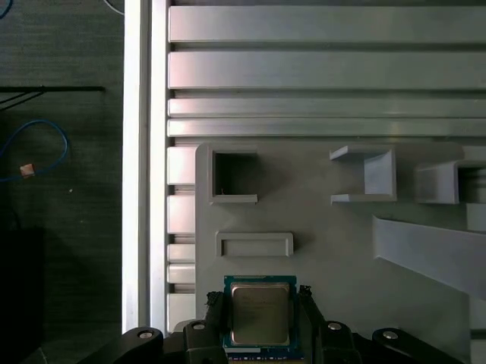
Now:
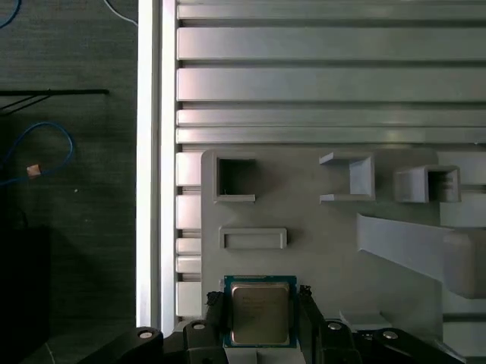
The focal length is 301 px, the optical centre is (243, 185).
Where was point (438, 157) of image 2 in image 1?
[464, 152]
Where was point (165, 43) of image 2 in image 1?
[155, 24]
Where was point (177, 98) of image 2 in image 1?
[168, 86]
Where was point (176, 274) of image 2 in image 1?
[167, 284]
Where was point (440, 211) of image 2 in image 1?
[466, 214]
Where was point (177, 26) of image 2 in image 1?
[168, 5]
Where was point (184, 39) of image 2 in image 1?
[176, 18]
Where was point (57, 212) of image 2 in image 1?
[51, 213]
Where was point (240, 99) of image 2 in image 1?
[239, 87]
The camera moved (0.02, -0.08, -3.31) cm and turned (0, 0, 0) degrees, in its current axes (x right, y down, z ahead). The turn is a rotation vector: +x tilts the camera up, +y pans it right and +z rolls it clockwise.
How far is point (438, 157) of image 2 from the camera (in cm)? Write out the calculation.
In image 1: (464, 152)
Lens distortion: small
With the camera's turn undone = (464, 152) rotated by (0, 0, 0) degrees = (464, 152)
Shift in x = 464 − 438 = 26 px
Pixels from centre = 464 − 243 = 221 px
Depth = (focal length × move right − pixels from centre × move ahead) ÷ shift = (301 × 0.02 − 221 × (-3.31)) ÷ 26 = (6.02 − (-731.51)) ÷ 26 = 737.53 ÷ 26 = 28.4 cm
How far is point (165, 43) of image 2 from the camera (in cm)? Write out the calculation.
In image 1: (155, 24)
Lens distortion: small
With the camera's turn undone = (155, 24) rotated by (0, 0, 0) degrees = (155, 24)
Shift in y = 24 − 43 = -19 px
Pixels from centre = 24 − 185 = -161 px
Depth = (focal length × move down − pixels from centre × move ahead) ÷ shift = (301 × (-0.08) − (-161) × (-3.31)) ÷ (-19) = (-24.08 − 532.91) ÷ (-19) = -556.99 ÷ (-19) = 29.3 cm
